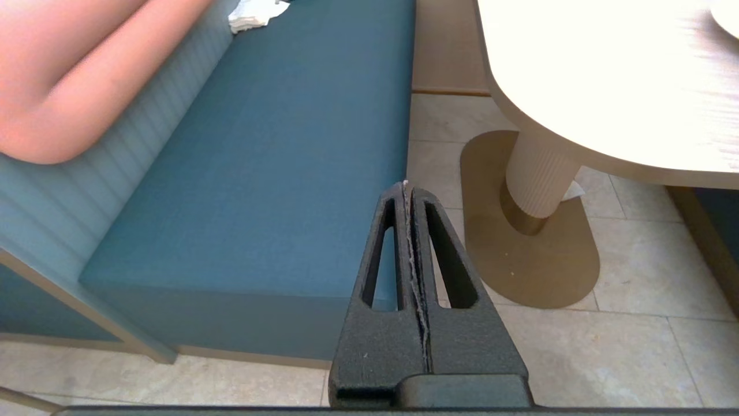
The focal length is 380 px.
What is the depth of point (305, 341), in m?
0.723
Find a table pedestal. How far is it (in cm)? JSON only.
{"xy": [532, 250], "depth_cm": 111.0}
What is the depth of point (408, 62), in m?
0.907
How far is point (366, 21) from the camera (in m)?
1.016
